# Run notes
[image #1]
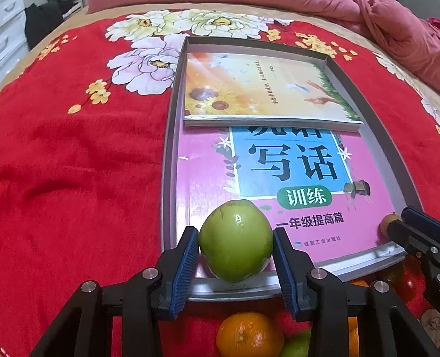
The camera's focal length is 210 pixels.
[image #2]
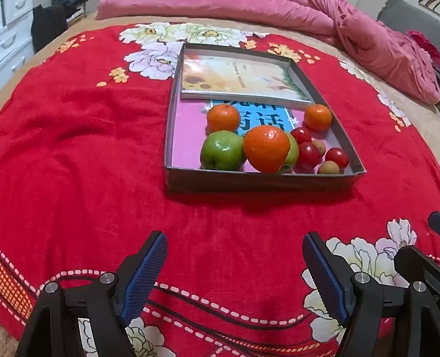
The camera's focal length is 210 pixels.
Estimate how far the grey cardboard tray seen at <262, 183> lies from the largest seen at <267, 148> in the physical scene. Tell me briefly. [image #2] About 4.2 cm, straight-line.
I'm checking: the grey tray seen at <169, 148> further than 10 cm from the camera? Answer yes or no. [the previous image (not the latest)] Yes
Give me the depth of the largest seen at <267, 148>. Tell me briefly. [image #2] About 17.1 cm from the camera.
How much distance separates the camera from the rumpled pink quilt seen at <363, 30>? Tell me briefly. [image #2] Estimated at 46.2 cm.
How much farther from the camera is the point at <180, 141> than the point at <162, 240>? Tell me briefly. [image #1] It's 7.4 cm deeper.
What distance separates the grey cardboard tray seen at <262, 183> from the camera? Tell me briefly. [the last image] I'd estimate 20.2 cm.
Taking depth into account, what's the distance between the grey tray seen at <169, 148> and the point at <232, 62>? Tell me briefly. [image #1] 16.9 cm
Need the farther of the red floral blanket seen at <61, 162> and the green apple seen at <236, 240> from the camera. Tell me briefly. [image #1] The red floral blanket is the farther one.
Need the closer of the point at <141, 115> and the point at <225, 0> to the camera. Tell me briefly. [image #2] Looks like the point at <141, 115>.
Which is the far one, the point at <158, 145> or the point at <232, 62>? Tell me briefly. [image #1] The point at <232, 62> sits farther back.
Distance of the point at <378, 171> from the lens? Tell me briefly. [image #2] I'd say 26.1 cm.
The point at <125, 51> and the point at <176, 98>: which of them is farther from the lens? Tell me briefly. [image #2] I think the point at <125, 51>.
